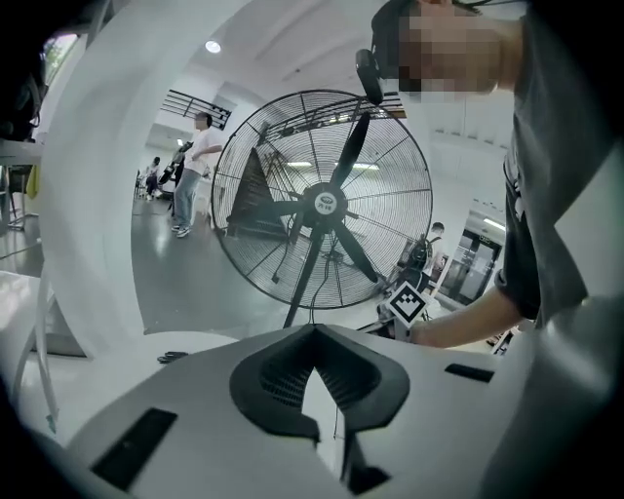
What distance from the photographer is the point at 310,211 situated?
46.3 cm

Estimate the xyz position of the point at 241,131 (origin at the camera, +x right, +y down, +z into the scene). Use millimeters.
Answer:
(-233, -390, 380)

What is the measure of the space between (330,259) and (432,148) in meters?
2.994

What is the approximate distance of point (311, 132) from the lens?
1.288ft

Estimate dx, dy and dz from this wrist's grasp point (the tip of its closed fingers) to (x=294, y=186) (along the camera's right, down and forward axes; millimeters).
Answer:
(-62, -253, 337)

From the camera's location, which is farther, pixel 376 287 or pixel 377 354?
pixel 376 287

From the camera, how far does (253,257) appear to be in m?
0.514

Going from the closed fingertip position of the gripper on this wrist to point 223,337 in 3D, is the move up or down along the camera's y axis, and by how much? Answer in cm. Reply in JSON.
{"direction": "down", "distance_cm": 16.0}

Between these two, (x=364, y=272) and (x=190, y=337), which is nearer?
(x=190, y=337)

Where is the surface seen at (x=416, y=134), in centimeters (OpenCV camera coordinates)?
(165.3, -179.8, 166.2)

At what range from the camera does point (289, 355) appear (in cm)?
7.2

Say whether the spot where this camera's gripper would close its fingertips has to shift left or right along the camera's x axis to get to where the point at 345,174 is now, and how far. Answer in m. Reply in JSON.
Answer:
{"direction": "right", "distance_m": 0.098}

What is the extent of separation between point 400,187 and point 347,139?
0.230 metres

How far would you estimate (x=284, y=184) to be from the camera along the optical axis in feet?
1.457

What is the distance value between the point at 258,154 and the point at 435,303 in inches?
159.43

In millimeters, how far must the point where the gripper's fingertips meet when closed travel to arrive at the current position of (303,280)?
491

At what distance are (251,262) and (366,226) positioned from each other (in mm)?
427

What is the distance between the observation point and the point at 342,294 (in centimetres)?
55.3

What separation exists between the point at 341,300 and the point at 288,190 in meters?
0.451

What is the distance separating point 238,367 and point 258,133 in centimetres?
56.4

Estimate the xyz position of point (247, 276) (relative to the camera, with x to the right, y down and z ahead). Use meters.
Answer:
(-0.249, 0.107, 0.532)

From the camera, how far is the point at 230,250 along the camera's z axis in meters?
0.497

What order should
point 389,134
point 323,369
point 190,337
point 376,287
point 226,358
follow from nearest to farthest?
point 226,358 → point 323,369 → point 190,337 → point 389,134 → point 376,287

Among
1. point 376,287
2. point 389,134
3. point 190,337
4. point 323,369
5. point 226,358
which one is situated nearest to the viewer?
point 226,358

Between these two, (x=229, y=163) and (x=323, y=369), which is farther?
(x=229, y=163)

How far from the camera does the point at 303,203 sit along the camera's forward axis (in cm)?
45.4

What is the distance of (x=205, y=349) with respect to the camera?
0.776 ft
